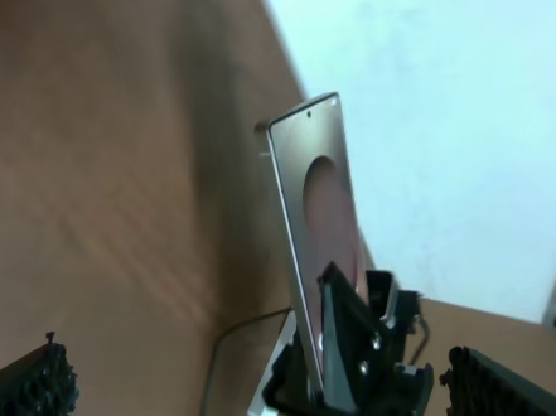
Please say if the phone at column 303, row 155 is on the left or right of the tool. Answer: Right, judging by the image.
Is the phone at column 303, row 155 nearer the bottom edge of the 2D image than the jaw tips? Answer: No.
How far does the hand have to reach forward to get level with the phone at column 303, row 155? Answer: 14 centimeters forward.
